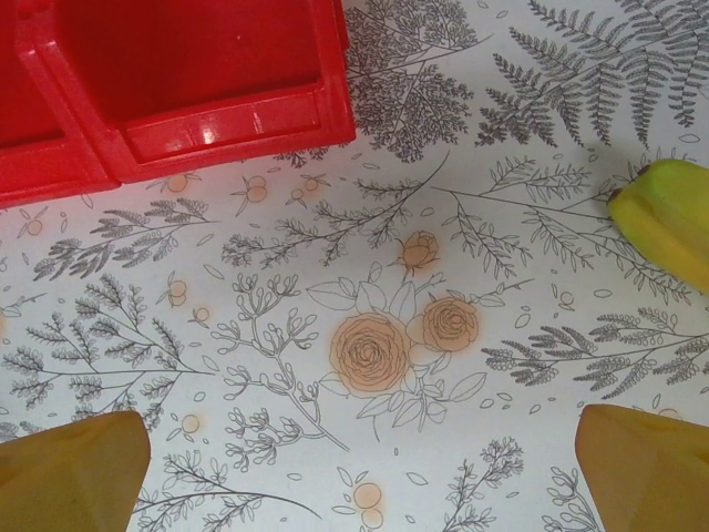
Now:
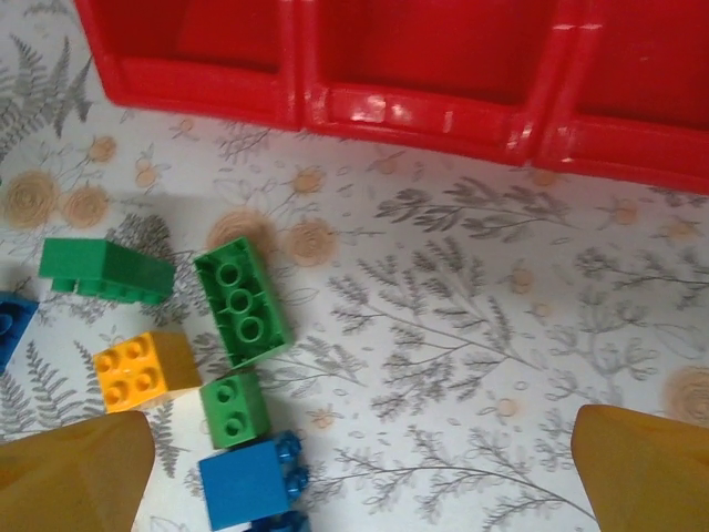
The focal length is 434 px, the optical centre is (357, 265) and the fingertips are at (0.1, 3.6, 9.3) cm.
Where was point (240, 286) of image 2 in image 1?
out of view
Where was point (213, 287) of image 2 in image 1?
out of view
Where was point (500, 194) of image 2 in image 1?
[141, 215]
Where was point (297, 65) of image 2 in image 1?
out of view
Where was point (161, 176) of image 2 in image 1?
out of view
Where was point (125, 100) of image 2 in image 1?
out of view
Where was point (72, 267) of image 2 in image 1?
out of view
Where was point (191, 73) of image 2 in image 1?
out of view
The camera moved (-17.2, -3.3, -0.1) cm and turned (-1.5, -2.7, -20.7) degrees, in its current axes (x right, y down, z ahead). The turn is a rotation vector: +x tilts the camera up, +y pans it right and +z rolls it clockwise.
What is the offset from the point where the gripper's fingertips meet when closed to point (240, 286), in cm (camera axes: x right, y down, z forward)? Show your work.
In image 1: out of view, so can't triangulate
Depth ≈ 23.4 cm
Right of the camera = (x - centre x) · depth / focal length = (240 - 357) · 23.4 / 434 = -6.3 cm
Down from the camera = (y - centre y) · depth / focal length = (286 - 265) · 23.4 / 434 = 1.1 cm
Offset = (right, down, depth) - fingertips = (-6.3, 1.1, 23.4) - (0.1, 3.6, 9.3) = (-6.4, -2.5, 14.1) cm
If I closed now, would that point be between the fingertips? no
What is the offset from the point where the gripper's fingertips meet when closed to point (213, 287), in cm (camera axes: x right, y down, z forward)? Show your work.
In image 1: out of view, so can't triangulate
Depth ≈ 23.4 cm
Right of the camera = (x - centre x) · depth / focal length = (213 - 357) · 23.4 / 434 = -7.8 cm
Down from the camera = (y - centre y) · depth / focal length = (287 - 265) · 23.4 / 434 = 1.2 cm
Offset = (right, down, depth) - fingertips = (-7.8, 1.2, 23.4) - (0.1, 3.6, 9.3) = (-7.9, -2.4, 14.1) cm
If I closed now, would that point be between the fingertips? no
